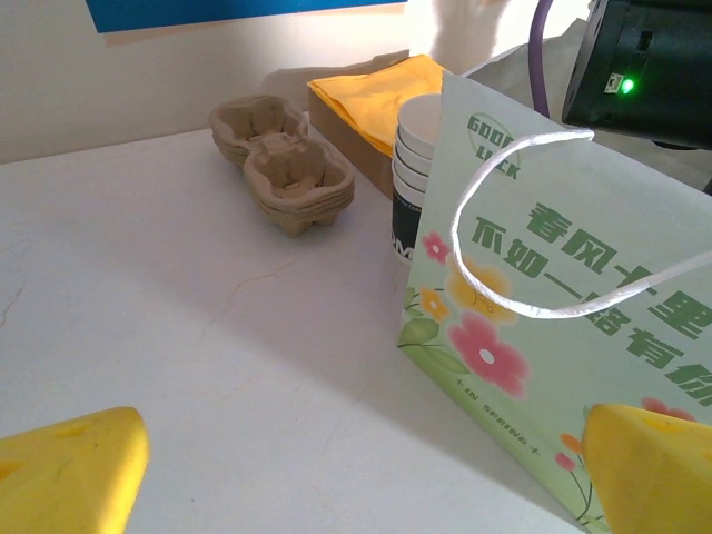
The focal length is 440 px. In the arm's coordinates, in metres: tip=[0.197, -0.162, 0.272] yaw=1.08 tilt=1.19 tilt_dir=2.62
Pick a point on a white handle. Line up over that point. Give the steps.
White handle: pixel (456, 234)
Going straight down, the gripper lands: below the image
Error right in the image ≈ 0.063 m
Error up in the image ≈ 0.152 m
Image right, in the arm's axes = (cos(yaw), sin(yaw)) = (cos(1.08), sin(1.08)) = (0.471, 0.882)
Image up, in the arm's axes = (-sin(yaw), cos(yaw)) = (-0.882, 0.471)
Move = error right · image right + error up · image up = 0.063 · (0.471, 0.882) + 0.152 · (-0.882, 0.471) = (-0.104, 0.127) m
New position = tip + move = (0.197, -0.162) + (-0.104, 0.127) = (0.093, -0.035) m
Length of the move = √((-0.104)² + 0.127²) = 0.164 m
Lined up before the move (within 0.02 m)? 0.164 ≥ 0.02, so no
